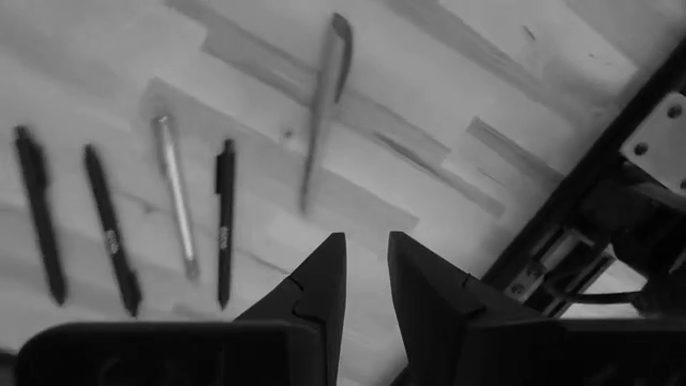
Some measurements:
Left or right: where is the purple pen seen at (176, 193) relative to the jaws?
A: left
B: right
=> A
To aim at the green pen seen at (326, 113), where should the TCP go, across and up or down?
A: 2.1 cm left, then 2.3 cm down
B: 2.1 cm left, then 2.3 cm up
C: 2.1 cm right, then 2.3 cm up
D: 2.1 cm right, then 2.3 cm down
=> B
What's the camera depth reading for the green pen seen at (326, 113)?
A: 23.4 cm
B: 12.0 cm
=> A
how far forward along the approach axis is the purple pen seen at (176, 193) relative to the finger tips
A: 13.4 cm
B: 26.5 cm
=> A
